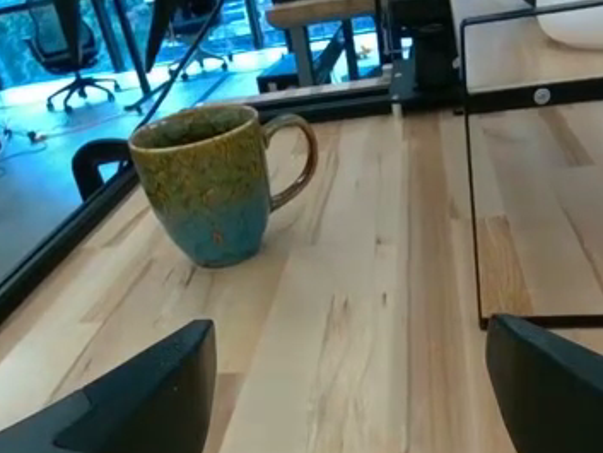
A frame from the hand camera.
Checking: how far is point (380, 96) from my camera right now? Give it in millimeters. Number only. 763
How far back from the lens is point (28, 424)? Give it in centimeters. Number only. 6.4
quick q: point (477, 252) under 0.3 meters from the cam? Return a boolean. False
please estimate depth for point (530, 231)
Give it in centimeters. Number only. 43.3
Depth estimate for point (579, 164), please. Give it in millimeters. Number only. 520
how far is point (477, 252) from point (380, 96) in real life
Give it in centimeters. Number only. 41.5
